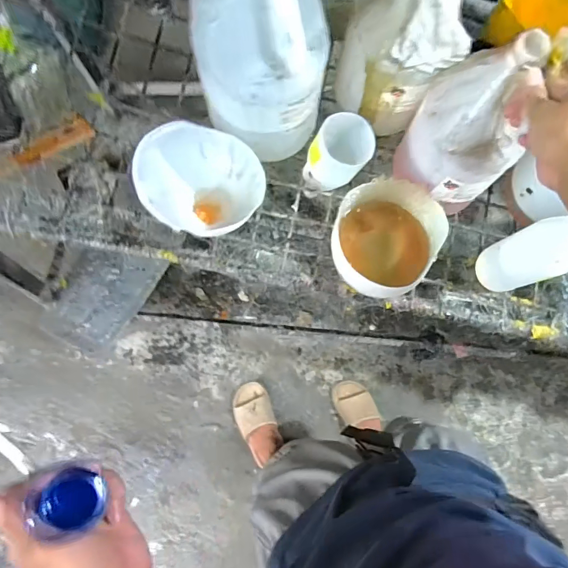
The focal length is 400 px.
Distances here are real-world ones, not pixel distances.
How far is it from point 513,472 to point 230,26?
1.53 m

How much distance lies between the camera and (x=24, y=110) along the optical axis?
589 millimetres

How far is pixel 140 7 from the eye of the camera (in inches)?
29.35

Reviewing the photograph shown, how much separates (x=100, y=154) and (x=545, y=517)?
5.655 feet

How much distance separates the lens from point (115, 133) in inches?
28.10

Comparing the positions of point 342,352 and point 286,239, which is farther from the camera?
point 342,352

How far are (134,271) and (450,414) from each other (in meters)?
1.15

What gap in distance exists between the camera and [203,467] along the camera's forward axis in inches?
52.38

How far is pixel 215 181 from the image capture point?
2.253ft

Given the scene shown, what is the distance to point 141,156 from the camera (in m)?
0.60

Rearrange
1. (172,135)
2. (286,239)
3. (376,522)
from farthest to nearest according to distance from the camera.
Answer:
(286,239)
(172,135)
(376,522)

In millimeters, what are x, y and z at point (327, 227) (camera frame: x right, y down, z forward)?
(78, -90, 700)

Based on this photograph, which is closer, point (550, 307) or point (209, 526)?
point (550, 307)

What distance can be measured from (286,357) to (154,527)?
690 mm

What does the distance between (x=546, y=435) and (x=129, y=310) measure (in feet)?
4.90

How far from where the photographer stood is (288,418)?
4.441 feet

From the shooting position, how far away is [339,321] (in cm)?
144.6

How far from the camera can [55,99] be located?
2.050ft

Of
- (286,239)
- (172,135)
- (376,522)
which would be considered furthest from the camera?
(286,239)

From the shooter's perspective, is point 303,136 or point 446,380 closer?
point 303,136

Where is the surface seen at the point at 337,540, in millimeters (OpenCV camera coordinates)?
(54, 261, 374)

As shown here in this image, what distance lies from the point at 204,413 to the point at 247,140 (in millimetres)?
1002

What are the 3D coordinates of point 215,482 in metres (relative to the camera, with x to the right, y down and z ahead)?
(-0.224, 0.681, 1.320)
